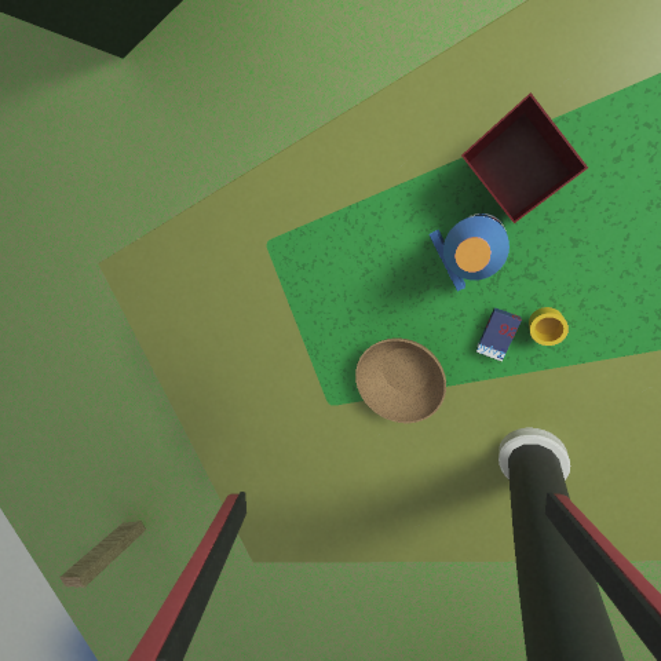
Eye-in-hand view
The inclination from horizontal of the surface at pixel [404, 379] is 0 degrees.
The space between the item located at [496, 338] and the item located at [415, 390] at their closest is 4.9cm.
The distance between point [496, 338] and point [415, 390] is 14.7cm.
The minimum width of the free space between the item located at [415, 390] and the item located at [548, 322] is 11.6cm.
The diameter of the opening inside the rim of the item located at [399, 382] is 12.4cm.
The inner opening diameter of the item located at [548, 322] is 3.1cm.
